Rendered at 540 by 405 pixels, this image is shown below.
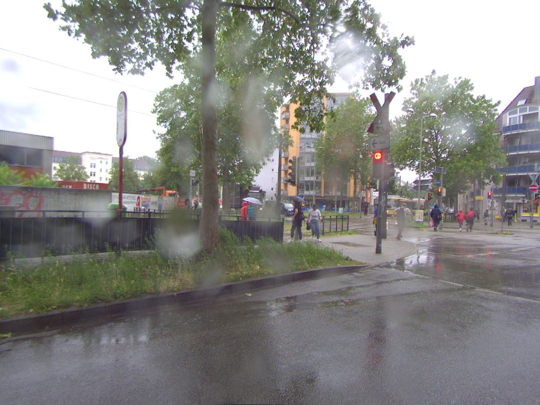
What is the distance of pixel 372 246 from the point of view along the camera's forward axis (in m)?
11.9

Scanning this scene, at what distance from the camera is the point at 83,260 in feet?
18.4

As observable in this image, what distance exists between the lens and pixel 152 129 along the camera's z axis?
26.0 m

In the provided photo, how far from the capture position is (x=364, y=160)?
11.0 meters

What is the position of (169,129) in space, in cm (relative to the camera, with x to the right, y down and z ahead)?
(-790, -553, 2581)

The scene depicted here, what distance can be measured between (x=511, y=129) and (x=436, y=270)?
111 ft

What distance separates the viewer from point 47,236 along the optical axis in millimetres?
6175

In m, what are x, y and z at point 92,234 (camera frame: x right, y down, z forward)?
(-3.72, 0.64, 6.77)

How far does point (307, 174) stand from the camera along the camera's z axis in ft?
222

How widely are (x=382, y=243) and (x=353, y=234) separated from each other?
3.78 metres

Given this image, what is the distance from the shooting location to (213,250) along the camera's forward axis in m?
6.86

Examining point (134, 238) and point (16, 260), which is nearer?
point (16, 260)

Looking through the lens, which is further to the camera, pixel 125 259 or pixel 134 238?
pixel 134 238

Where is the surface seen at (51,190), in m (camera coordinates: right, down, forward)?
(-10.77, -0.57, 15.78)

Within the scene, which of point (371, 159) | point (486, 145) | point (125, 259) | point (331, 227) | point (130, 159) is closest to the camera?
point (125, 259)

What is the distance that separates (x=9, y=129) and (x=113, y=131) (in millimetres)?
16337

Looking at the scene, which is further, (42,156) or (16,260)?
(42,156)

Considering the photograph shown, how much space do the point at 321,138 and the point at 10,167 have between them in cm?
4345

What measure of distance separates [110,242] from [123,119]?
2586mm

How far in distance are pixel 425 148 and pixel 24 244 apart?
41.1 m

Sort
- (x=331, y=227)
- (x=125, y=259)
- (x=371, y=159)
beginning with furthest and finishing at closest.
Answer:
(x=331, y=227)
(x=371, y=159)
(x=125, y=259)

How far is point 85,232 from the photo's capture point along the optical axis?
670 cm

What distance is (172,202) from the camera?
1458 inches
